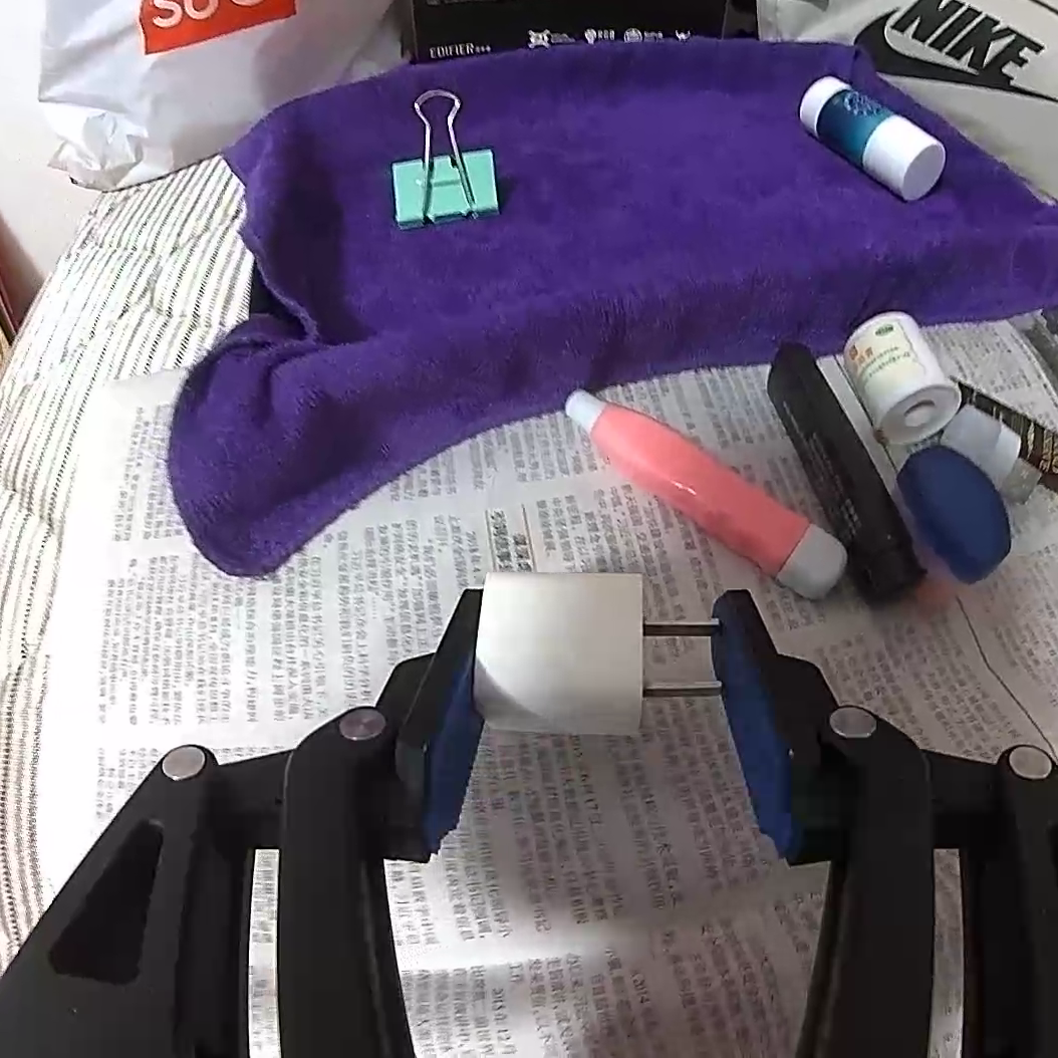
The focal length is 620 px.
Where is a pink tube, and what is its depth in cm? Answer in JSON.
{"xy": [701, 492], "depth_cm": 15.6}
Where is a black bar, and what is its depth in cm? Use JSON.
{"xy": [841, 472], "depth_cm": 15.3}
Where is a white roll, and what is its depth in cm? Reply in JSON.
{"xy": [901, 381], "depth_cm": 16.1}
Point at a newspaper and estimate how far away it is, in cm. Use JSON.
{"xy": [314, 657], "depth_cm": 13.5}
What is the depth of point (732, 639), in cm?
10.3
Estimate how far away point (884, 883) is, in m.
0.05
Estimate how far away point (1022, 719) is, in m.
0.12
